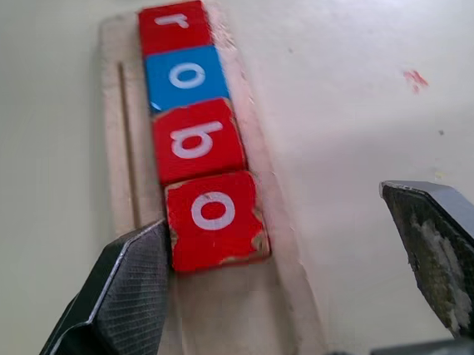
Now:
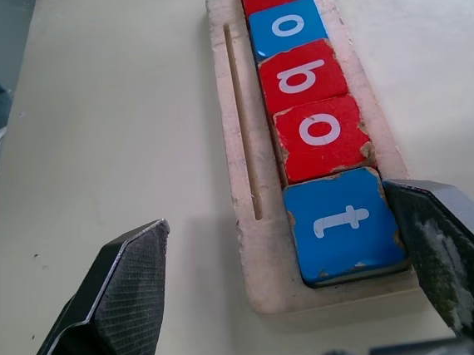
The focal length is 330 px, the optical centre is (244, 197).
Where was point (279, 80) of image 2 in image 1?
[174, 141]
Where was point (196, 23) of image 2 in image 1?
[87, 53]
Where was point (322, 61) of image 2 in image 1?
[220, 125]
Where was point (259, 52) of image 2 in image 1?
[154, 104]
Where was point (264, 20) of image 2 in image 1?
[162, 65]
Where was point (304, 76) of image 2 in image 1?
[201, 139]
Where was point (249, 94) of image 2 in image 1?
[141, 152]
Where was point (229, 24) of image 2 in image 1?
[124, 63]
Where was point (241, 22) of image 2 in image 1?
[137, 63]
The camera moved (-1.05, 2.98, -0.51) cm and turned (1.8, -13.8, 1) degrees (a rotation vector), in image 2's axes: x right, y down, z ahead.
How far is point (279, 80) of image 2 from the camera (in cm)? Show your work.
Match in image 1: (174, 141)
Lens distortion: small
Corrected for the turn = (174, 141) rotated by (-1.8, 13.8, -1) degrees = (254, 153)
Shift in y = 153 - 80 = 73 px
Pixels from centre = 153 - 197 = -44 px
Depth = (focal length * move down - pixels from centre * move ahead) / shift = (330 * 2.98 - (-44) * (-0.51)) / 73 = (983.4 - 22.44) / 73 = 960.96 / 73 = 13.2 cm
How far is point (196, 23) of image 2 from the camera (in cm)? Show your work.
Match in image 1: (87, 53)
Lens distortion: small
Corrected for the turn = (87, 53) rotated by (-1.8, 13.8, -1) degrees = (175, 78)
Shift in y = 78 - 23 = 55 px
Pixels from centre = 78 - 197 = -119 px
Depth = (focal length * move down - pixels from centre * move ahead) / shift = (330 * 2.98 - (-119) * (-0.51)) / 55 = (983.4 - 60.69) / 55 = 922.71 / 55 = 16.8 cm
